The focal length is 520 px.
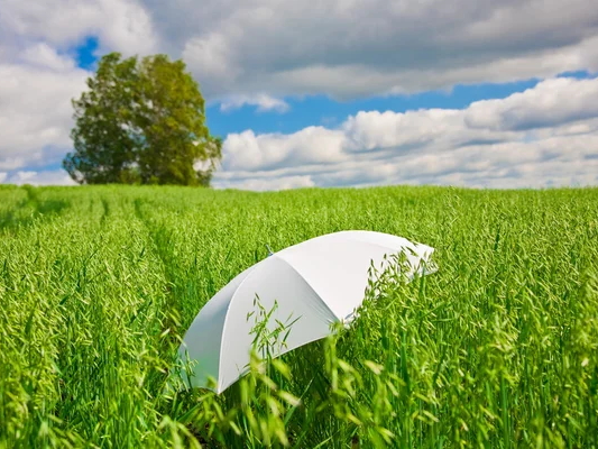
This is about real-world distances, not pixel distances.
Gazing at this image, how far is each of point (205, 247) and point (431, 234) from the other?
2803mm

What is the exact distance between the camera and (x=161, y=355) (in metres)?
3.92

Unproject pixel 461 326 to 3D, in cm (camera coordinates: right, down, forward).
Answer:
(87, 54, 274)

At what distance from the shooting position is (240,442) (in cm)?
323

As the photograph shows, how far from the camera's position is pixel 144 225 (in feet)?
37.8

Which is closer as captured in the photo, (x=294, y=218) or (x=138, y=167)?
(x=294, y=218)

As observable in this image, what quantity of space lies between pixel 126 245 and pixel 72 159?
4172 centimetres

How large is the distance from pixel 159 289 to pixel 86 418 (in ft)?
6.95

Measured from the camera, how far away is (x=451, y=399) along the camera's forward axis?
2038 millimetres

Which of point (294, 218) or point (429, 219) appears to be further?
point (294, 218)

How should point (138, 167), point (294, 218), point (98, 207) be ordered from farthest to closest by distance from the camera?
point (138, 167) > point (98, 207) > point (294, 218)

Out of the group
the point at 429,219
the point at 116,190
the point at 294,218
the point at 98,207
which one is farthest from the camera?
the point at 116,190

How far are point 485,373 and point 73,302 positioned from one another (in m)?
3.38

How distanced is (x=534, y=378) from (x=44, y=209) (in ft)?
63.2

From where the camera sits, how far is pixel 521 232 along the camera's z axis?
18.4 feet

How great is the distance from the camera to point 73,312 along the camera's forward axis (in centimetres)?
383

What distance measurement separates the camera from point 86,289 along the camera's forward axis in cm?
439

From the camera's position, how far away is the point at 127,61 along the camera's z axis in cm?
4371

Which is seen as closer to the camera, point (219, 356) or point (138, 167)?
point (219, 356)

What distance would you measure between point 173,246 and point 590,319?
261 inches

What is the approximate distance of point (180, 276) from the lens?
21.1 ft

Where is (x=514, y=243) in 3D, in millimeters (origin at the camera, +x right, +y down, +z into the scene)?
(2063, 177, 4912)

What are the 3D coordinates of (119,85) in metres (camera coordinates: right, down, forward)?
(-14.86, -11.47, 42.97)
